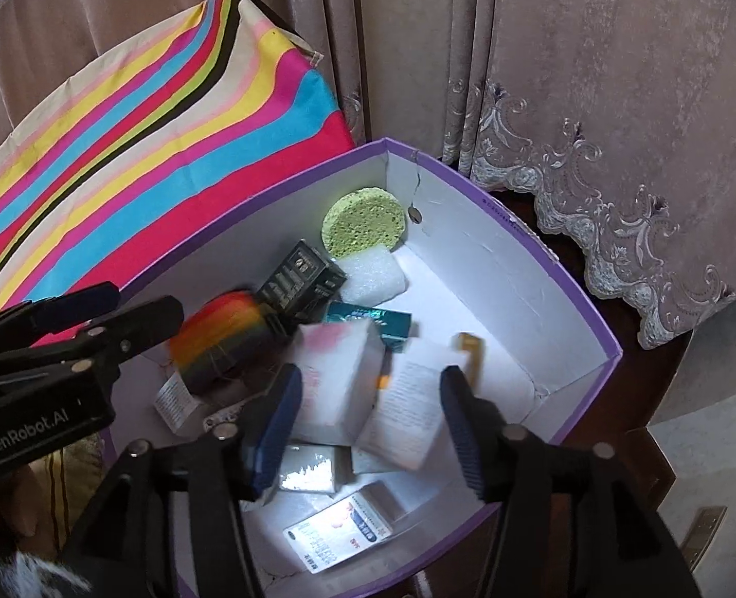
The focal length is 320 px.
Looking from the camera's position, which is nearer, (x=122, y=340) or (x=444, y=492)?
(x=122, y=340)

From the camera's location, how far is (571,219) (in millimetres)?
732

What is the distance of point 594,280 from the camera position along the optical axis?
2.315 ft

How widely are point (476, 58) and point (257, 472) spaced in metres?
0.919

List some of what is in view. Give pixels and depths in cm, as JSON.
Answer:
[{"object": "dark carton", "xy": [301, 276], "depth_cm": 24.1}, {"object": "white printed carton", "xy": [409, 405], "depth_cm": 22.5}, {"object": "green sponge disc", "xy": [365, 220], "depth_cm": 27.5}, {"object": "pink-marked white box", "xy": [339, 379], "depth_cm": 20.9}, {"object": "white foam block", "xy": [375, 276], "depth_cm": 28.0}, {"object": "teal carton", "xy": [373, 323], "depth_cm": 23.5}]

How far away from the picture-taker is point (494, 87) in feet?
2.064

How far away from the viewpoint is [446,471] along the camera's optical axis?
0.224 metres

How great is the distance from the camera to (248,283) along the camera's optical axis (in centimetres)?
26.8

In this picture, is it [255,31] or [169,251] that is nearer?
[169,251]

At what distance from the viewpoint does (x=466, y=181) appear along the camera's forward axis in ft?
0.683

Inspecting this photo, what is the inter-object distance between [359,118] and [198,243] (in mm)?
624

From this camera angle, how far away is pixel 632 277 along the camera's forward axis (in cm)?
60.3

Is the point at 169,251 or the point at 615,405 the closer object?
the point at 169,251

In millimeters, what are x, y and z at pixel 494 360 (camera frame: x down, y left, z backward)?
(55, -111, -262)

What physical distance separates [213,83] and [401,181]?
1.104ft

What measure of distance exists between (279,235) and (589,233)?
32.65 inches

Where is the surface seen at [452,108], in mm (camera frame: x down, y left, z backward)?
(-578, -257, -812)

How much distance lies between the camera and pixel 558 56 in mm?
456
